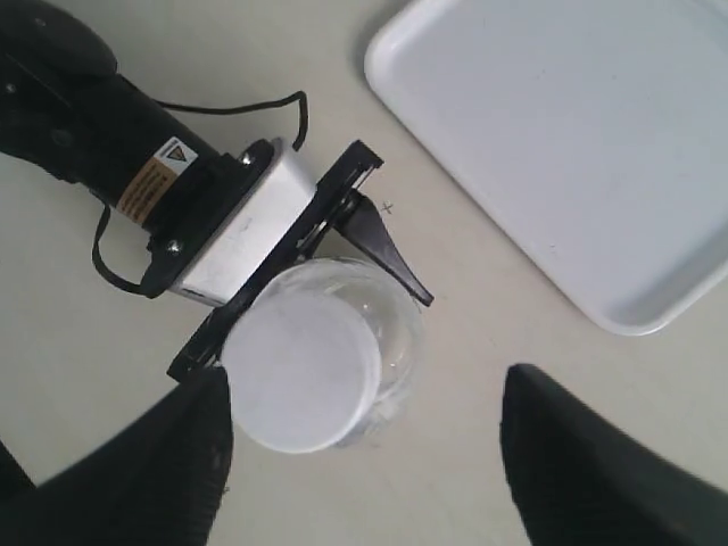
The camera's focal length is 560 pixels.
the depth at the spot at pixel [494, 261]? Around 36.8 cm.
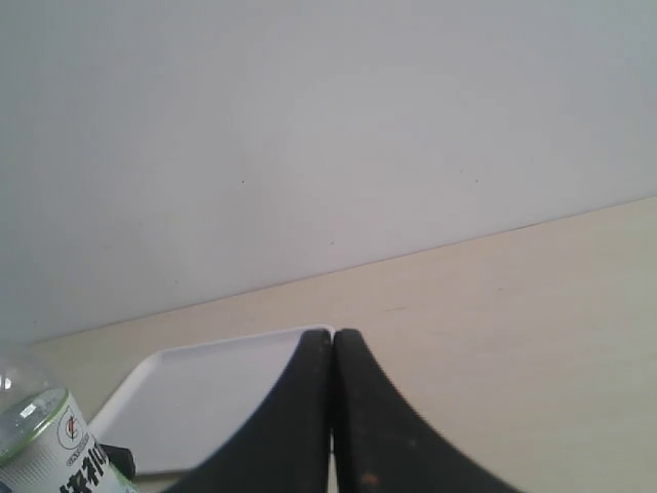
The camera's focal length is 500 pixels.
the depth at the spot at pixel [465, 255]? Around 63.5 cm.
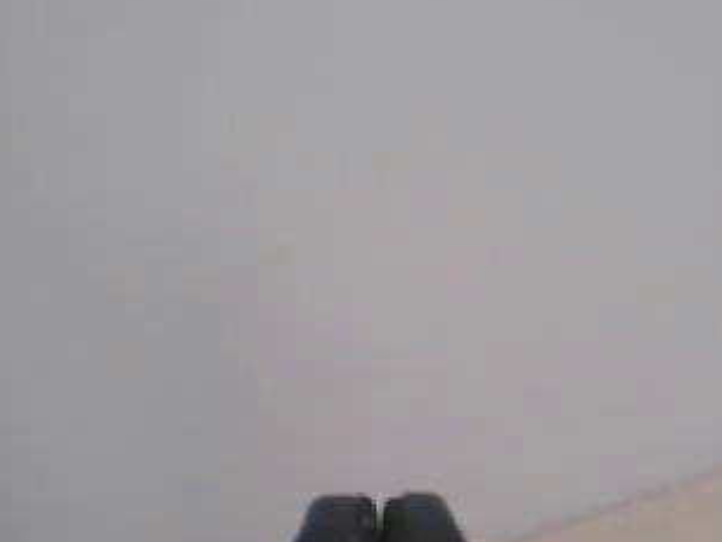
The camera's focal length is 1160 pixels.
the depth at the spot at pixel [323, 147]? Around 62.5 cm.
